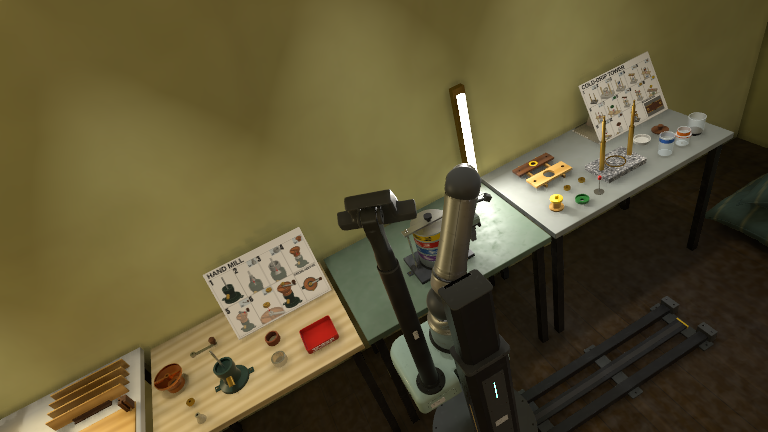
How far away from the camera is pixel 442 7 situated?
1720mm

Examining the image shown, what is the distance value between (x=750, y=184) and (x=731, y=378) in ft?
3.643

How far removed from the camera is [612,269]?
2.525 metres

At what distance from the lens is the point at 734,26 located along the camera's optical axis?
8.125 ft

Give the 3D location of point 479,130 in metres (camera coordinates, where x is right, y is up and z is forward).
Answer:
(0.439, 0.393, 2.097)

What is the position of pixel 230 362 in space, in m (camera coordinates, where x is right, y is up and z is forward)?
(-0.556, -0.531, 1.651)

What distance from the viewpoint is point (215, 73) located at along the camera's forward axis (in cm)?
150.5

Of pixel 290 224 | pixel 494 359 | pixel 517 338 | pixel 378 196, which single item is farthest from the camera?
pixel 517 338

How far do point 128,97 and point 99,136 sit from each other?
160 millimetres

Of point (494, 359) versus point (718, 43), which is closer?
point (494, 359)

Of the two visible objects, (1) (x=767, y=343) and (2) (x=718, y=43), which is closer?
(1) (x=767, y=343)

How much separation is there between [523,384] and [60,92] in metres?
2.163

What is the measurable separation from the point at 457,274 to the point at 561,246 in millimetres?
855

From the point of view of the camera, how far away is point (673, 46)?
2.355 metres

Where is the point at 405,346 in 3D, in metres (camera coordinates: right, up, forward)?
(0.071, -0.428, 1.495)

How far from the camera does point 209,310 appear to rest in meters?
1.974

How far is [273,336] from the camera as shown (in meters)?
1.818

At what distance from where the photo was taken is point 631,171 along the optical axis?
1.995 metres

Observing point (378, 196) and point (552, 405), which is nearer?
point (378, 196)

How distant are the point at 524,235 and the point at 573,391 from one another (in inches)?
30.96

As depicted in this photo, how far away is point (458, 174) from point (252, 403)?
110.1 centimetres

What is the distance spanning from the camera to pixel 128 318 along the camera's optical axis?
5.999ft

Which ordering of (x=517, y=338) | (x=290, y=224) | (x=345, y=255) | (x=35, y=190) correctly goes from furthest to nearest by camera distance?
(x=517, y=338) → (x=345, y=255) → (x=290, y=224) → (x=35, y=190)
